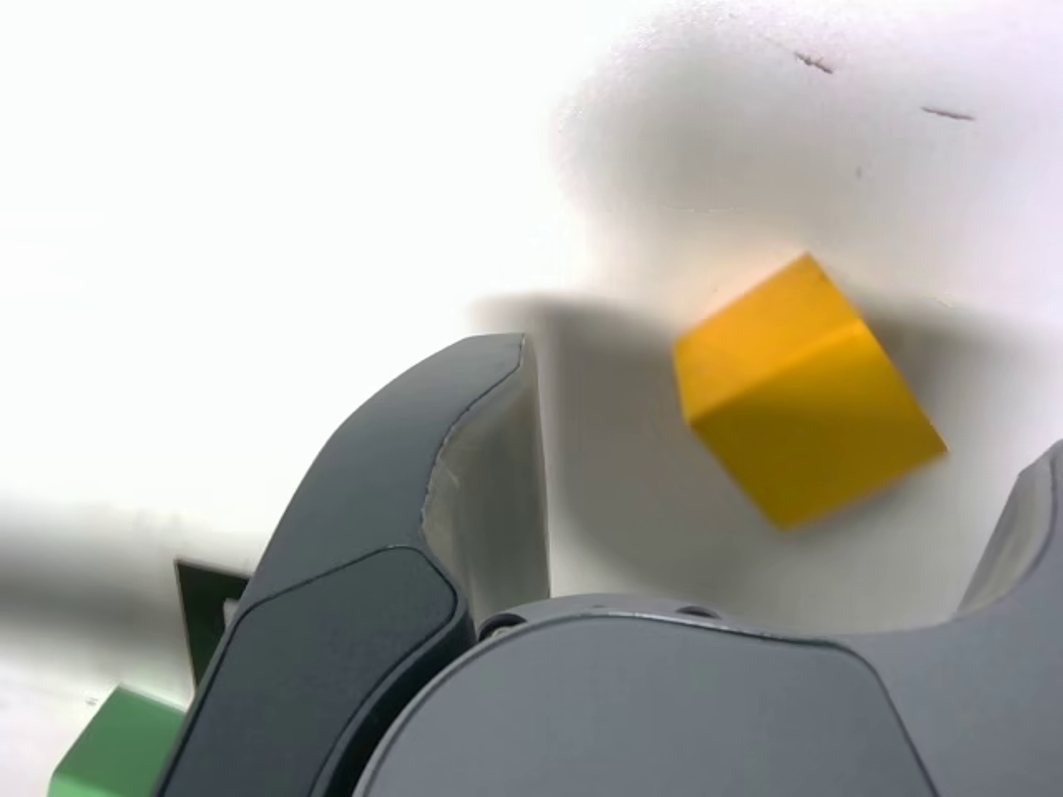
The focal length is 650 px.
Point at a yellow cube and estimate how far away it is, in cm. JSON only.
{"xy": [794, 397], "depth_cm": 13.8}
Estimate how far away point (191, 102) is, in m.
0.159
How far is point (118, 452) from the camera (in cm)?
22.0
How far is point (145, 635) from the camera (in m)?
0.270
